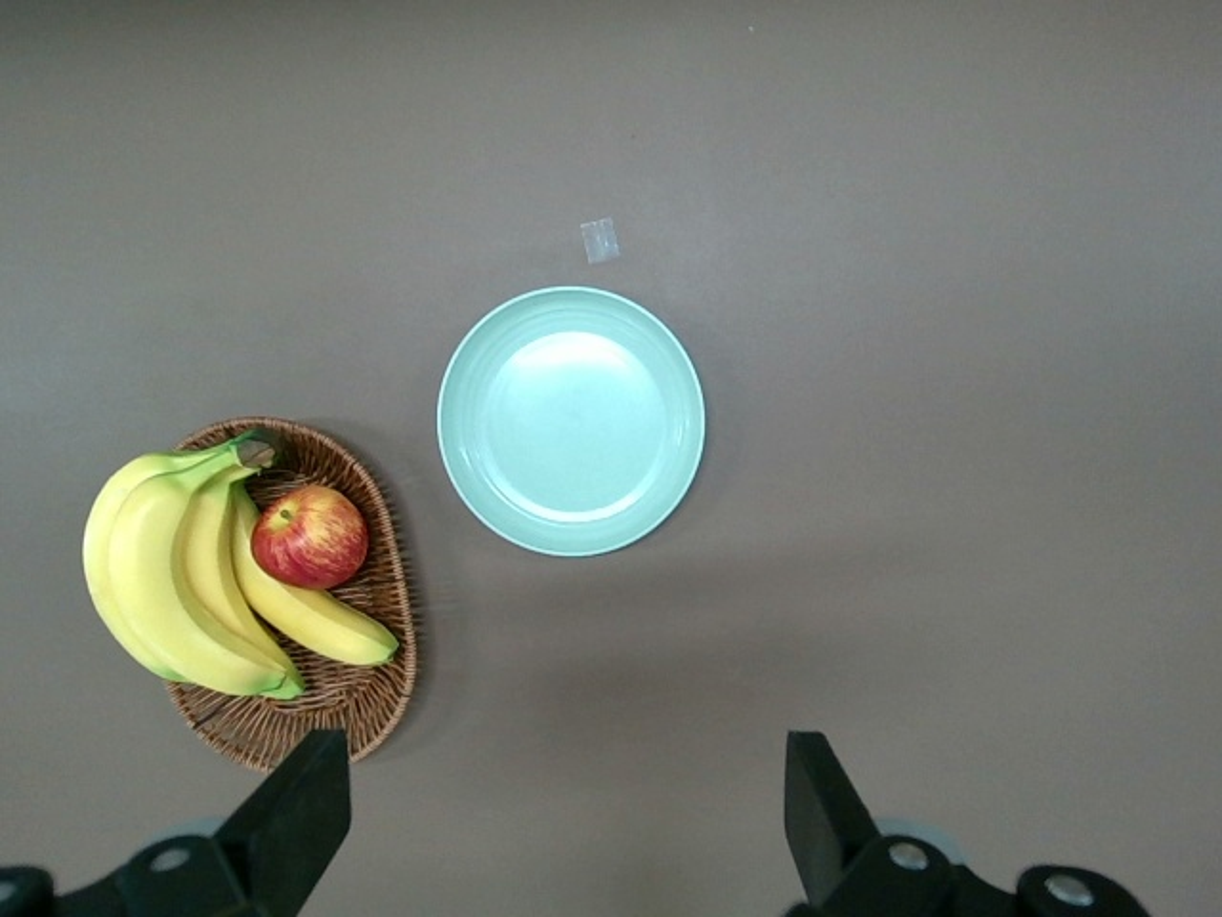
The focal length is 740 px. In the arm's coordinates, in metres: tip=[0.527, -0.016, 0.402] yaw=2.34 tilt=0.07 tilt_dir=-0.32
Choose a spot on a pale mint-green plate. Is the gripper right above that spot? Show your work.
Pale mint-green plate: at (569, 405)
Going straight down, the gripper lands at: (635, 486)
Error right in the image ≈ -0.050 m
Error up in the image ≈ 0.061 m
Image right, in the arm's axes = (cos(yaw), sin(yaw)) = (cos(2.34), sin(2.34)) = (-0.696, 0.718)
Image up, in the arm's axes = (-sin(yaw), cos(yaw)) = (-0.718, -0.696)
Move = error right × image right + error up × image up = -0.050 × (-0.696, 0.718) + 0.061 × (-0.718, -0.696) = (-0.009, -0.078) m
Goal = tip + move = (0.527, -0.016) + (-0.009, -0.078) = (0.518, -0.094) m
Distance to move = √((-0.009)² + (-0.078)²) = 0.079 m
Lined up (within 0.02 m)? 0.079 ≥ 0.02, so no
